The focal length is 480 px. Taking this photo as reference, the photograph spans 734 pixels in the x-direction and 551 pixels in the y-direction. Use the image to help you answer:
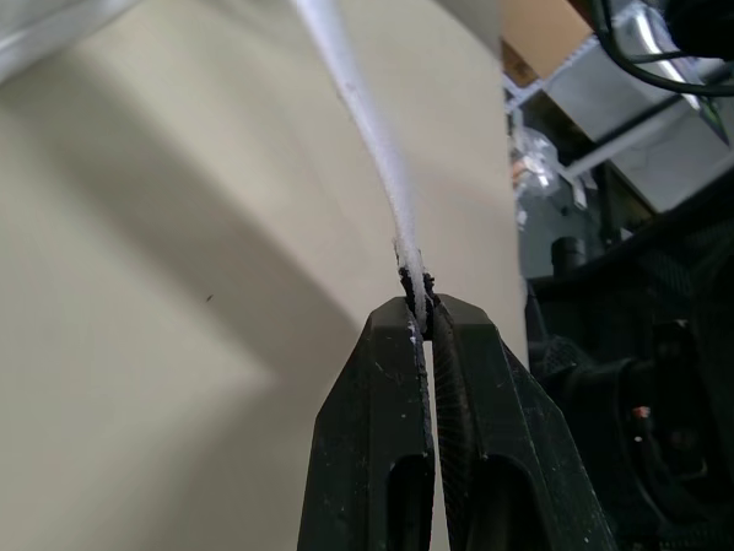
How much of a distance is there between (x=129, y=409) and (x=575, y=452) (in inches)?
2.75

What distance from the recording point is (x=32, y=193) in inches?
3.37

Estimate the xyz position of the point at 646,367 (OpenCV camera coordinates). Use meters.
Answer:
(0.116, 0.038, 0.197)

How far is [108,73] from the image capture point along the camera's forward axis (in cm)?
10.4

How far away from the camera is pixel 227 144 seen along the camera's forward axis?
11.7cm

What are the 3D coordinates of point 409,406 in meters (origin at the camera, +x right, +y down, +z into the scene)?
(0.006, 0.018, 0.065)

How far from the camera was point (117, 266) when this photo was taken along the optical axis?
90mm

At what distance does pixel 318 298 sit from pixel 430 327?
3.0 centimetres

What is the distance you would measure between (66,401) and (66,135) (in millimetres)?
51

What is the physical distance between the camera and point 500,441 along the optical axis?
0.199ft

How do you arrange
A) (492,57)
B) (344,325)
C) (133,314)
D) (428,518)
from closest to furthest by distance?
(428,518), (133,314), (344,325), (492,57)

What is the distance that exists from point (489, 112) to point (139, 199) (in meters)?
0.167

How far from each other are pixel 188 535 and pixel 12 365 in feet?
0.126

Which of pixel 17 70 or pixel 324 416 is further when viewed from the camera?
pixel 17 70

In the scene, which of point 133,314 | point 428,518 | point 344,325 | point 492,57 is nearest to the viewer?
point 428,518

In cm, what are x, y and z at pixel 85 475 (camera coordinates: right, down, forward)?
(-4.3, 3.1, 7.4)

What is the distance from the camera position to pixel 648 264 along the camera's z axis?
50.5cm

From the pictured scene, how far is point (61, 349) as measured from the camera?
79mm

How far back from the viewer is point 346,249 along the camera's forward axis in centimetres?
12.7

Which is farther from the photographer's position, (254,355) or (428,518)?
(254,355)

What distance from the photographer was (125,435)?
0.262ft

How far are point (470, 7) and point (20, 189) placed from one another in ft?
0.779

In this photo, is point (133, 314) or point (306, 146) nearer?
point (133, 314)
